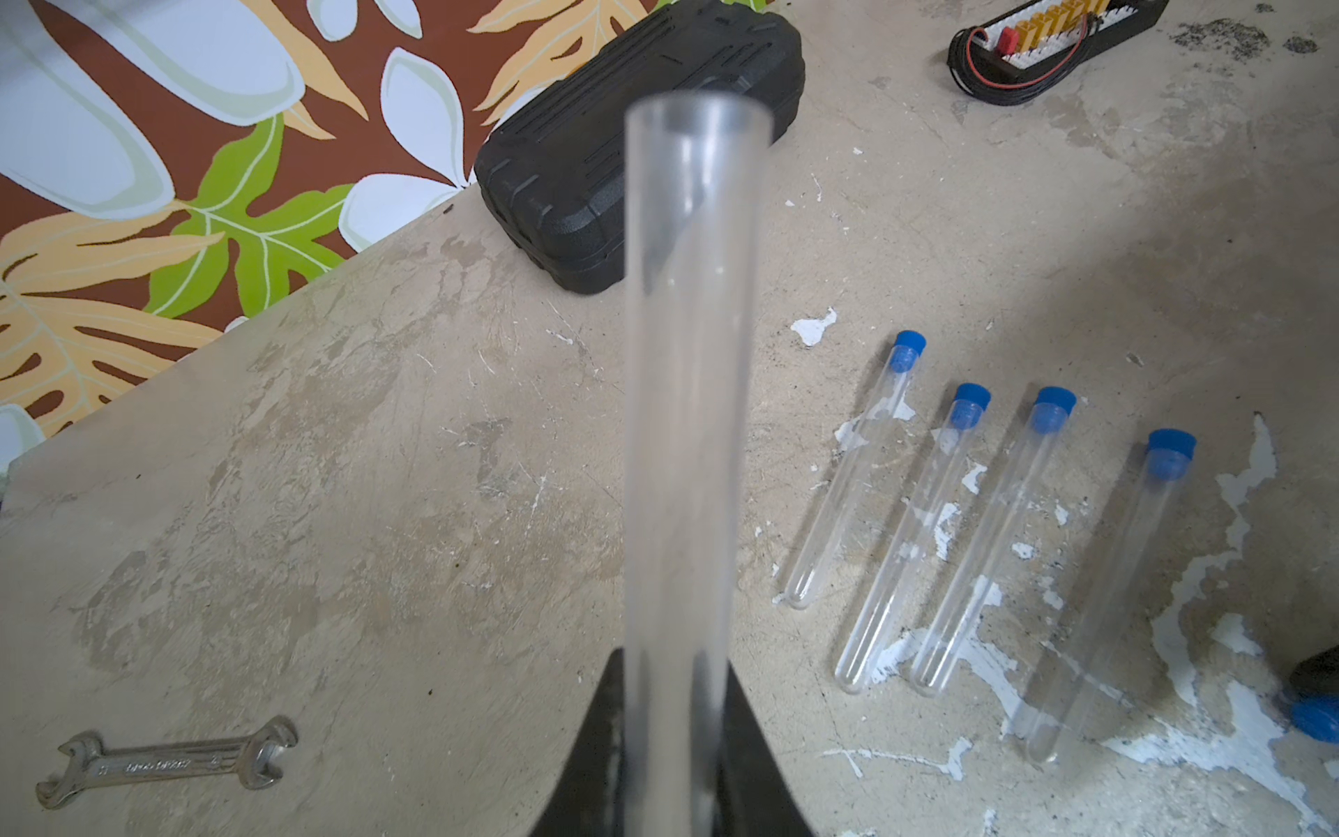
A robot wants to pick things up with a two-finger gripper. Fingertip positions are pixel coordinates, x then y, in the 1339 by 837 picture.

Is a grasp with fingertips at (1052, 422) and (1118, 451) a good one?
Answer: No

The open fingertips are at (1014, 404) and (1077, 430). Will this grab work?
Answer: Yes

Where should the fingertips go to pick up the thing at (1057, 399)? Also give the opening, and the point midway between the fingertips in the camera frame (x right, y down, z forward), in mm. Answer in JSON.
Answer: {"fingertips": [[1006, 402], [1086, 432]], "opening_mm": 37, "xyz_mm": [199, 2, 247]}

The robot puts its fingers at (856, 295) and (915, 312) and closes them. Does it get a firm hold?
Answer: No

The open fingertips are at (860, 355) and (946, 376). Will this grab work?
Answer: Yes

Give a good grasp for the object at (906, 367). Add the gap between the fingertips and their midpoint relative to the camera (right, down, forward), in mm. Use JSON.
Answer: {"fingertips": [[872, 348], [937, 368]], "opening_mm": 37, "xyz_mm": [140, -30, 278]}

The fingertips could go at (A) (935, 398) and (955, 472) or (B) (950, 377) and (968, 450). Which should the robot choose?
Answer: B

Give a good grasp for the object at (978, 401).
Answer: [[928, 397], [999, 431]]

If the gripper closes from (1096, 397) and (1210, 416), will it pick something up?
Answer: No

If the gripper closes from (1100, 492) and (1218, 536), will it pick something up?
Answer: No

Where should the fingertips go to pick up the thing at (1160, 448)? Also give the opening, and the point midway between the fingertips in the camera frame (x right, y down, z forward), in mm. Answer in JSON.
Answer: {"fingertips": [[1114, 446], [1207, 476]], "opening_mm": 36, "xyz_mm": [240, 22, 228]}

